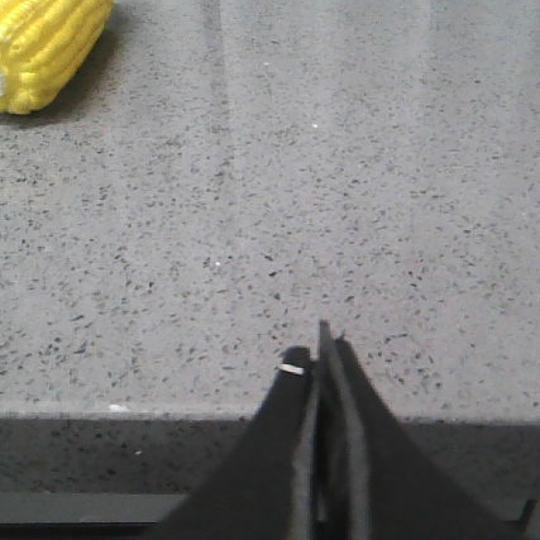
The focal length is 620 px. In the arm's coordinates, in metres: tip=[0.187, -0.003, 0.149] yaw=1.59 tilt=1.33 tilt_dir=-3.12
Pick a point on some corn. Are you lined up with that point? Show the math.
Corn: pixel (29, 33)
Spot straight below the gripper: (330, 525)
Gap right in the image ≈ -0.127 m
Gap up in the image ≈ 0.200 m
Image right, in the arm's axes = (cos(yaw), sin(yaw)) = (cos(1.59), sin(1.59)) = (-0.019, 1.000)
Image up, in the arm's axes = (-sin(yaw), cos(yaw)) = (-1.000, -0.019)
Move = gap right * image right + gap up * image up = -0.127 * (-0.019, 1.000) + 0.200 * (-1.000, -0.019) = (-0.198, -0.131) m
New position = tip + move = (0.187, -0.003) + (-0.198, -0.131) = (-0.011, -0.134) m
Length of the move = sqrt((-0.198)^2 + (-0.131)^2) = 0.237 m
Lined up (within 0.02 m)? 0.237 >= 0.02, so no
